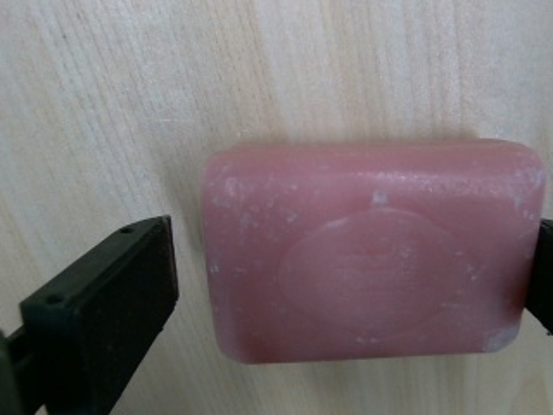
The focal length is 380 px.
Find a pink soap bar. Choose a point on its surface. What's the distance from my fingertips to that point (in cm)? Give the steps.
Where the fingertips would meet: at (343, 229), depth ≈ 11.2 cm
Pink soap bar: at (372, 237), depth ≈ 7.2 cm
Forward = object depth − fingertip depth = 7.2 − 11.2 = -4.0 cm
Right of the fingertips ≈ 0.2 cm
Down from the fingertips ≈ -0.1 cm
Total distance = √(forward² + right² + down²) = √((-4.0)² + 0.2² + (-0.1)²) = 4.0 cm
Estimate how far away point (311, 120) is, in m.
0.101
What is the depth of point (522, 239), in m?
0.074
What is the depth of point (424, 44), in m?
0.096
